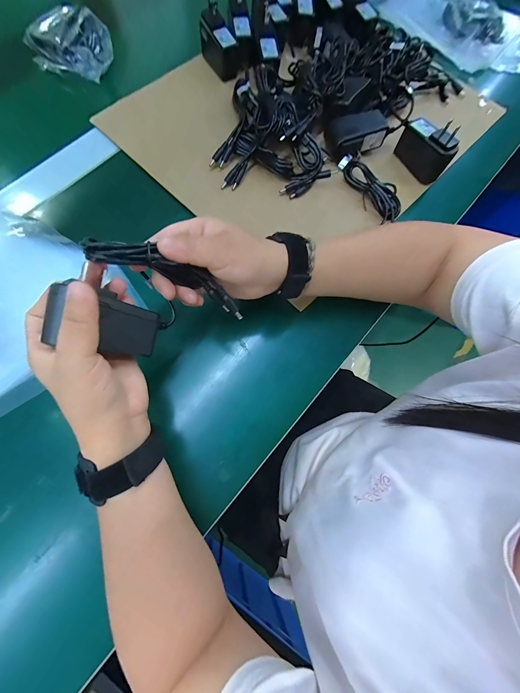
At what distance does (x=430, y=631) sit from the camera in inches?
5.15

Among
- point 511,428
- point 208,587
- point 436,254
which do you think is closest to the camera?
point 511,428

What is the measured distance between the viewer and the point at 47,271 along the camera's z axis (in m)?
0.292

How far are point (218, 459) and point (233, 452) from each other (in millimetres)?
19

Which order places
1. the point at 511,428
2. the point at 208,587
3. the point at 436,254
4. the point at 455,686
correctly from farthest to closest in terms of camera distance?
1. the point at 436,254
2. the point at 208,587
3. the point at 511,428
4. the point at 455,686

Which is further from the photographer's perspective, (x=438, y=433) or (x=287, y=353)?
(x=287, y=353)

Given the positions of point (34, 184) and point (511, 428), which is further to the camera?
point (34, 184)

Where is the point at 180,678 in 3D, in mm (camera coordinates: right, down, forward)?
(-53, 221, 158)

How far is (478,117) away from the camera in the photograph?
19.00 inches

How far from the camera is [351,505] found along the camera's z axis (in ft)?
0.725

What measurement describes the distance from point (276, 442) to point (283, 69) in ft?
1.717

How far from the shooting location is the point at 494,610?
13.0cm

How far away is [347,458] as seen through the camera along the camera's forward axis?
0.286 meters

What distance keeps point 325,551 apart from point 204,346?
0.247m

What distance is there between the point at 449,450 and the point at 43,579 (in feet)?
2.068

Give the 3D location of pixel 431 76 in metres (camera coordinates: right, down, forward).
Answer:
(0.252, -0.397, 0.452)

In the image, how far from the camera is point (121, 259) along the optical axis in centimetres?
19.3

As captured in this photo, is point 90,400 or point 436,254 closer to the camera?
point 90,400

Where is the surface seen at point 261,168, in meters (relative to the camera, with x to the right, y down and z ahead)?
(-0.001, -0.234, 0.377)

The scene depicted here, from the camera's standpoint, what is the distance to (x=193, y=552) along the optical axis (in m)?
0.222

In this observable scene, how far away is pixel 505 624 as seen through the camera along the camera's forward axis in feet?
0.407

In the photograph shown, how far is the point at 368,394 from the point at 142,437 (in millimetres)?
412

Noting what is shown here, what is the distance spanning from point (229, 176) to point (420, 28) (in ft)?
1.589
